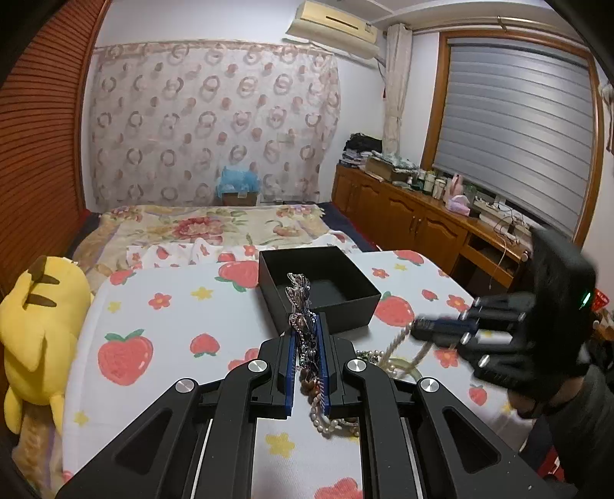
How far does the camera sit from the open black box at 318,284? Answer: Roughly 15.1 inches from the viewpoint.
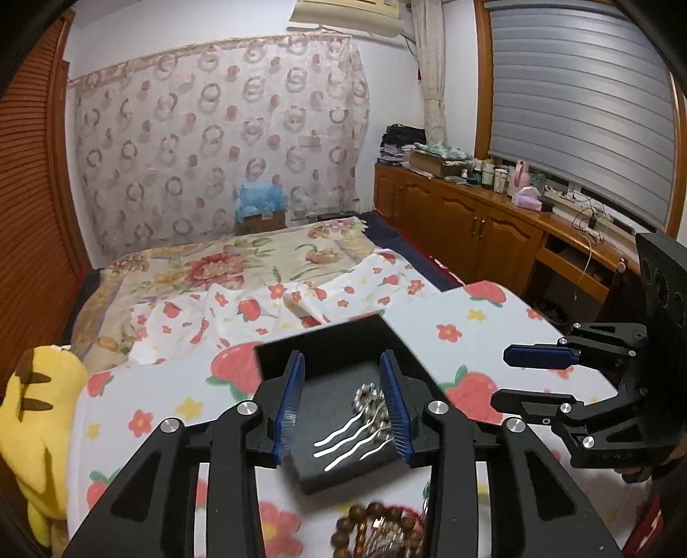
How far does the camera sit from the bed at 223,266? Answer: Roughly 40.2 inches from the viewpoint.
